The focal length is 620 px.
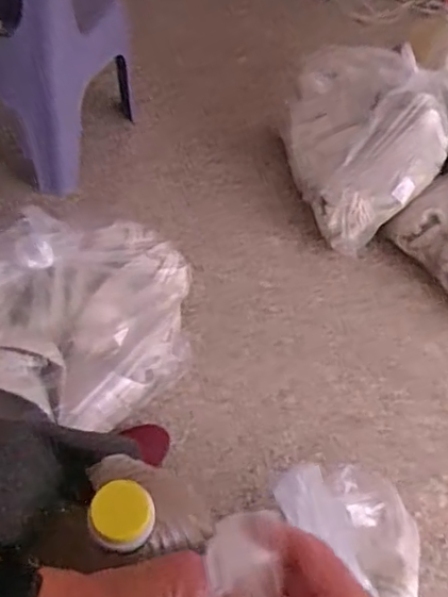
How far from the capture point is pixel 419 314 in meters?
1.296

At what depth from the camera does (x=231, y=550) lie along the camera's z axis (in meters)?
0.343

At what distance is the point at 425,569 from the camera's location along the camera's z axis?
0.989 m

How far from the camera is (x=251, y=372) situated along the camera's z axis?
116.5cm

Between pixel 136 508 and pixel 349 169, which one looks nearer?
pixel 136 508

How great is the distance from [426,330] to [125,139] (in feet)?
2.846

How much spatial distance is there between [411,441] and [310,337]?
0.267m

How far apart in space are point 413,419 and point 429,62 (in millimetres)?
800

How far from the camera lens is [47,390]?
0.831m

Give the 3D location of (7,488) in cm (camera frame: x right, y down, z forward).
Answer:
(-20.1, 17.7, 57.0)

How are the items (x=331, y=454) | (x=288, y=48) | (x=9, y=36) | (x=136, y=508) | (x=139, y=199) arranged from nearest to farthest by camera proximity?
(x=136, y=508) < (x=331, y=454) < (x=9, y=36) < (x=139, y=199) < (x=288, y=48)

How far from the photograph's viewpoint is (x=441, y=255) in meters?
1.289

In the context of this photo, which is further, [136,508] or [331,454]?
[331,454]

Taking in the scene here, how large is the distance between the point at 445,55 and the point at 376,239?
1.445 ft

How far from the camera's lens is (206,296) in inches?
49.67

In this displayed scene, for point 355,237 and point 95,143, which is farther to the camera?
point 95,143

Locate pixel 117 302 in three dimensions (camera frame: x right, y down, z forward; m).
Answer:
(-0.162, 0.007, 0.935)

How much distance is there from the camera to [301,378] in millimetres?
1166

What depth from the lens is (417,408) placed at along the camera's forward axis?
1.174 metres

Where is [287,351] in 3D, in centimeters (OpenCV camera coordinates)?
(12.4, 10.4, 120.5)

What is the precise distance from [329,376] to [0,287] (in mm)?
621

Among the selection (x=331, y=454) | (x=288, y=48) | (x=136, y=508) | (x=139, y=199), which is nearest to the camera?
(x=136, y=508)

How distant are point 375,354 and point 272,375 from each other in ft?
0.705
